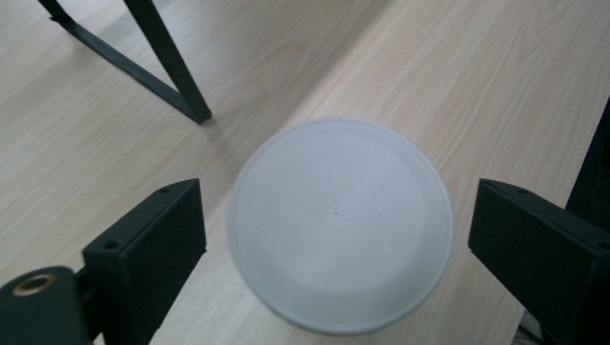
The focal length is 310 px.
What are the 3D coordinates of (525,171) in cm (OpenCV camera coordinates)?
(21.2, -0.1, 29.8)

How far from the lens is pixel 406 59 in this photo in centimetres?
37.1

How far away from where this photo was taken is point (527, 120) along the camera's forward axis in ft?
1.077

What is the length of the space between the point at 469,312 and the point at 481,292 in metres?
0.020

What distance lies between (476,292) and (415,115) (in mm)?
181

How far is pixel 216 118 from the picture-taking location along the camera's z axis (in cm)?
34.4

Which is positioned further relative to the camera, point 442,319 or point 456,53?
point 456,53

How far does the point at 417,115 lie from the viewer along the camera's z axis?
33.7 cm

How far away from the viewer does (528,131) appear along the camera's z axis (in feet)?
1.056

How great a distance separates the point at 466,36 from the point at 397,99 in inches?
5.48

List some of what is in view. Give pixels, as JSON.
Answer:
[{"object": "white cylinder", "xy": [341, 222]}]

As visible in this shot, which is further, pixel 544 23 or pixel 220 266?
pixel 544 23

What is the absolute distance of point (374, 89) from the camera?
35.2 cm

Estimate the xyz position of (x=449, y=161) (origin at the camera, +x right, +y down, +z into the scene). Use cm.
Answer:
(14.4, -1.1, 31.0)

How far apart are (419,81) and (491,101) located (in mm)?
80

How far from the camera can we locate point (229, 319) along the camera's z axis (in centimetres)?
26.1

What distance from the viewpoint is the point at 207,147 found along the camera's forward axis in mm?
329
